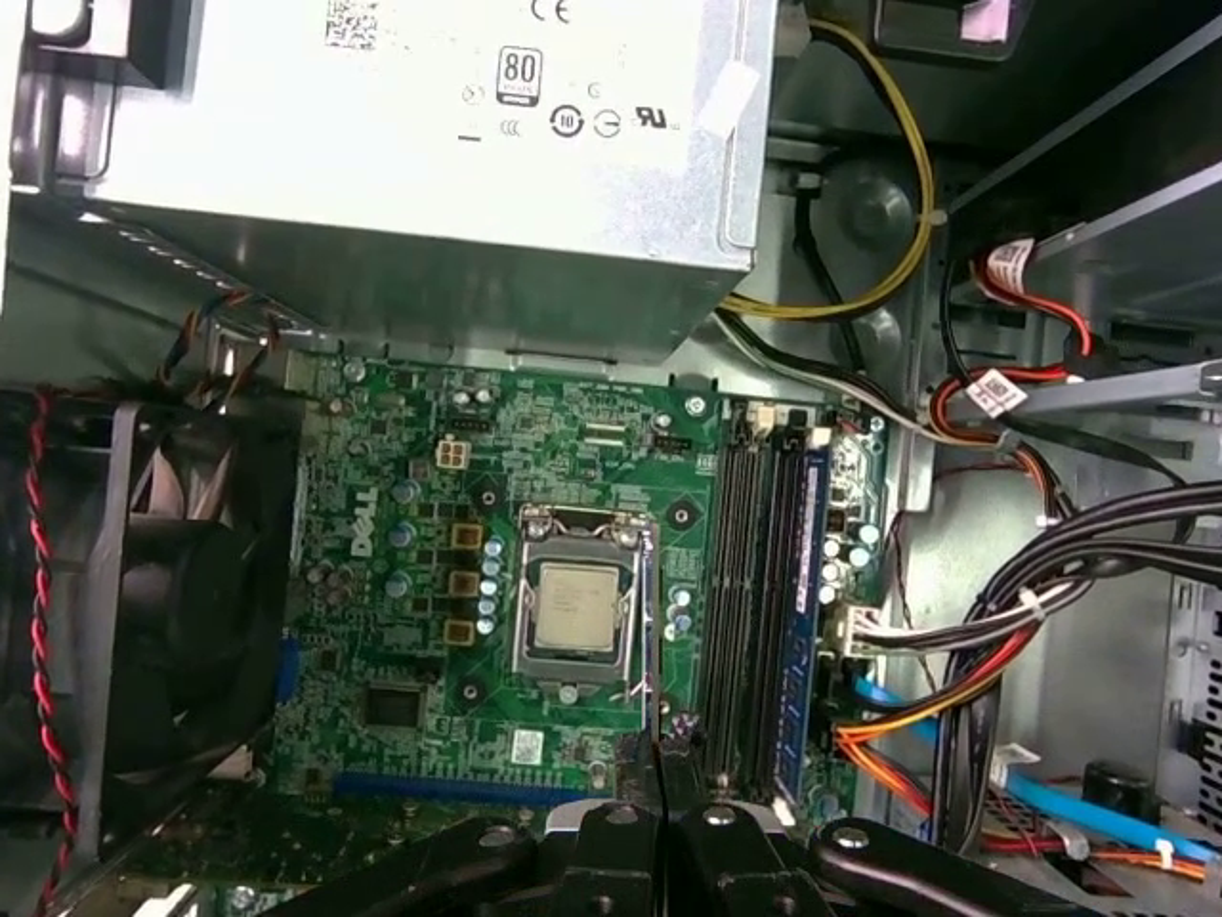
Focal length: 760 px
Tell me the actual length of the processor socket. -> 68 millimetres
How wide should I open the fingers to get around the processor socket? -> 47 millimetres
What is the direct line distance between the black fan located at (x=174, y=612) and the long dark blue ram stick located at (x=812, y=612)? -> 197 millimetres
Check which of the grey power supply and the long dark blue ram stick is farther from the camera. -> The long dark blue ram stick
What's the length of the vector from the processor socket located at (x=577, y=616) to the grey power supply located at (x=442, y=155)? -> 182 millimetres
